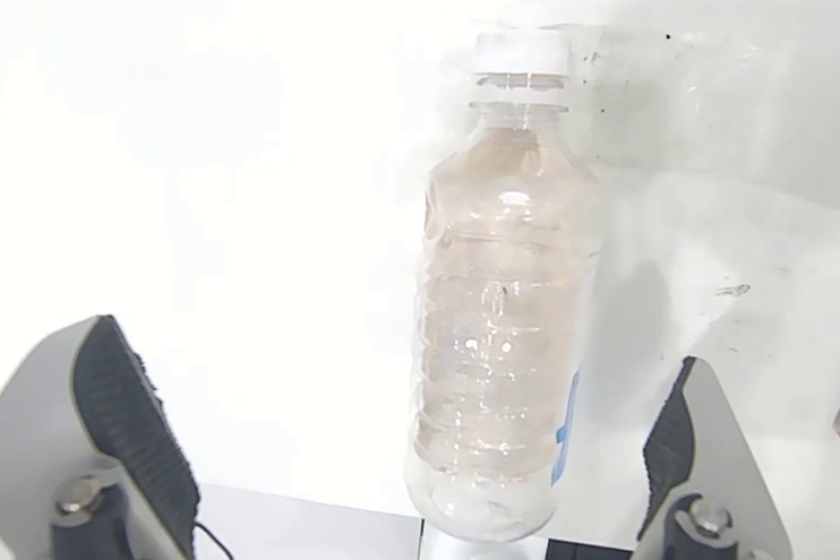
Which way in the image, up or down, should the robot move the bottle seen at (512, 207) to put it at the white cap seen at (512, 50)?
up

Is the bottle seen at (512, 207) wider than 2.8 cm across?
yes

